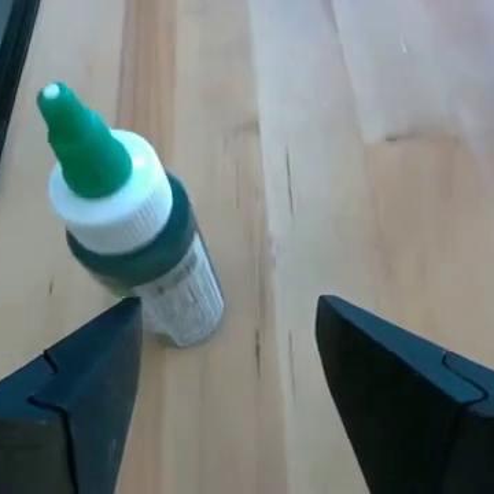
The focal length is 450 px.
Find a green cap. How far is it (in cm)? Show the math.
Location: (91, 153)
Opposite edges: (44, 88), (113, 192)
Size in the image = √((113 - 44)² + (192 - 88)²) = 125 px
Real size ≈ 2.5 cm
Distance from the camera = focal length · real size / size in the image = 450 · 2.5 / 125 = 9.0 cm
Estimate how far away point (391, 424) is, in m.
0.07
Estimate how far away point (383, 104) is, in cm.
21.2
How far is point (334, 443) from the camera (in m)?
0.15
